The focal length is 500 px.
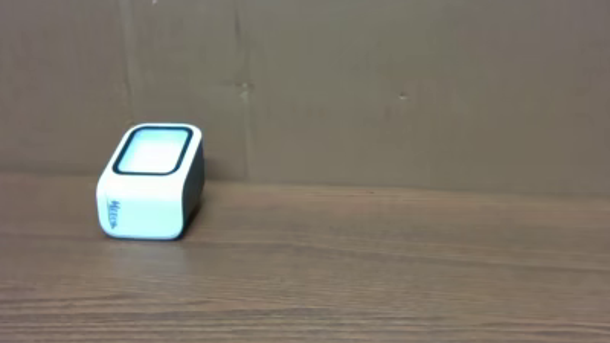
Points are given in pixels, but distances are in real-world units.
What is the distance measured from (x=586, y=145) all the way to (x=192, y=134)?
462mm

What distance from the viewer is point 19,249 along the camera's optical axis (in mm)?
507

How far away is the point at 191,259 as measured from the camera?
0.48m

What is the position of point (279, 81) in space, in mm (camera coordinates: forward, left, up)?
(613, 30, 109)

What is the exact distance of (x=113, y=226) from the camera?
0.51 m

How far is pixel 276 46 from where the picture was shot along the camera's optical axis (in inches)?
23.59

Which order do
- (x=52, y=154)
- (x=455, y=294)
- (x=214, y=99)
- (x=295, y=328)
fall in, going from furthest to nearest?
(x=52, y=154) → (x=214, y=99) → (x=455, y=294) → (x=295, y=328)

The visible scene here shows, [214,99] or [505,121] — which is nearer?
[505,121]

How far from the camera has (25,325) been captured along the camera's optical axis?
15.45 inches

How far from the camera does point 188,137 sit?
56.0cm

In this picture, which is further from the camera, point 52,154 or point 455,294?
point 52,154

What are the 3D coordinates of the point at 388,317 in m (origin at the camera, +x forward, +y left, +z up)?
(0.391, -0.068, -0.118)

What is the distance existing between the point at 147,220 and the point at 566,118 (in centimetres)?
48.5

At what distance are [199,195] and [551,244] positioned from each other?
0.39 m

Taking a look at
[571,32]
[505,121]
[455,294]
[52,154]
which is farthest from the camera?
[52,154]

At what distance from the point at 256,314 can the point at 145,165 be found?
0.713 ft

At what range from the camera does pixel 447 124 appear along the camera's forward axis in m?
0.60

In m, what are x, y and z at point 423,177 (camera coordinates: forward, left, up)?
(0.625, -0.151, -0.008)

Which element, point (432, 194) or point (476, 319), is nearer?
point (476, 319)

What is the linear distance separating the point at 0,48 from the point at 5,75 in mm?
35

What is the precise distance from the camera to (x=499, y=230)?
522 mm

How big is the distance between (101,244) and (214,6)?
298 mm

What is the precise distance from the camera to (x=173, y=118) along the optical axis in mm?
651
